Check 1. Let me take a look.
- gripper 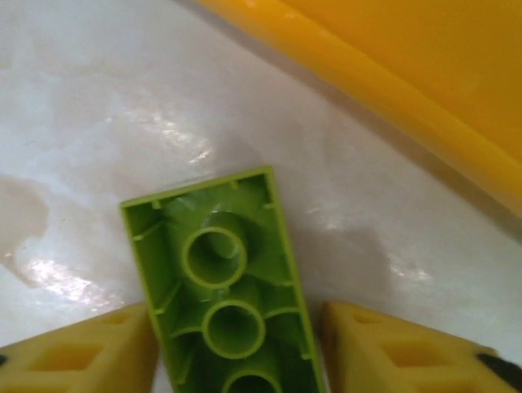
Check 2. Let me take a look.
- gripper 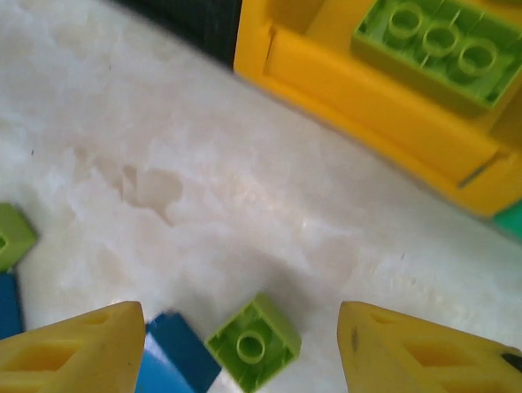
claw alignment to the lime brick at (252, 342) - Right 1 cm, down 6 cm
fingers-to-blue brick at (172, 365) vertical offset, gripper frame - Down 7 cm
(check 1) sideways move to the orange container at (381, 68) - Right 2 cm
